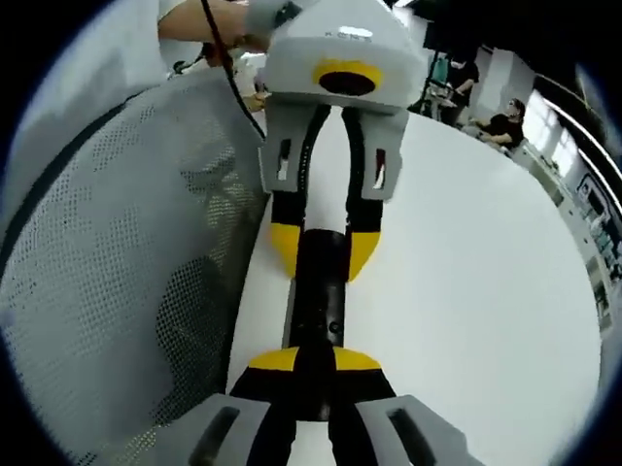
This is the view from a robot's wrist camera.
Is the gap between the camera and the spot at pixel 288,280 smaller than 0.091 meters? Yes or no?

No

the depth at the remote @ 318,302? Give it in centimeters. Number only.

15

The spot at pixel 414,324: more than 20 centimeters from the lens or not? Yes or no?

No

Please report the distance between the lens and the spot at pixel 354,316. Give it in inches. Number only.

6

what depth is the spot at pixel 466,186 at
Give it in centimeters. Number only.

29

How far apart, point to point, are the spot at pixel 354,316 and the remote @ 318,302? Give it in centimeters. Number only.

3

